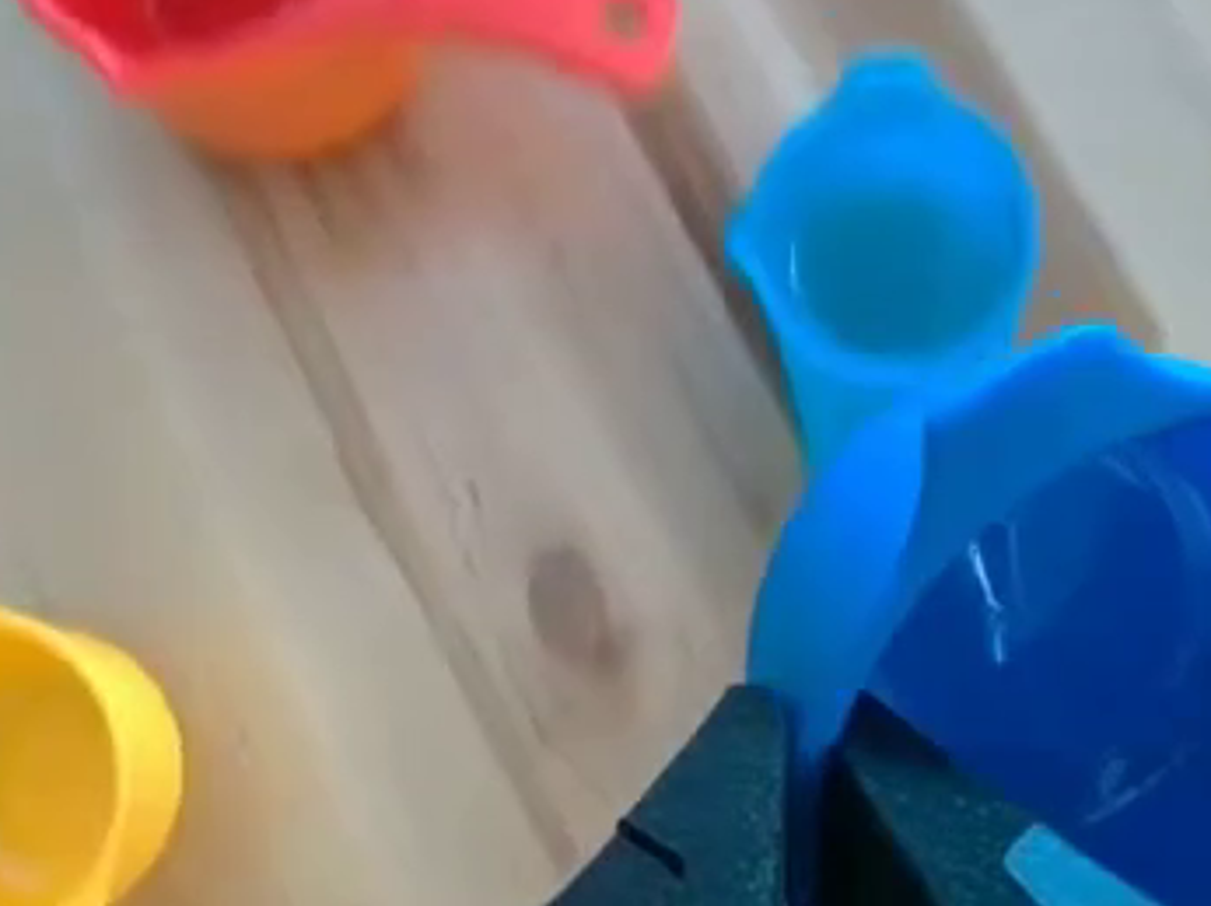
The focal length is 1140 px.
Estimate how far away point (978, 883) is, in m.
0.07
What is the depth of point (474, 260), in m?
0.28
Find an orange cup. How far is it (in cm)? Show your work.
Position in the image: (299, 43)
Opposite edges: (54, 33), (673, 33)
Apparent size = 673 - 54 = 619 px
Physical size ≈ 12.5 cm
Depth = focal length × physical size / apparent size = 1140 × 12.5 / 619 = 23.0 cm
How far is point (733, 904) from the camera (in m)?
0.07
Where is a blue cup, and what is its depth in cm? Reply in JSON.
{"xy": [1202, 585], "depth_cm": 13.7}
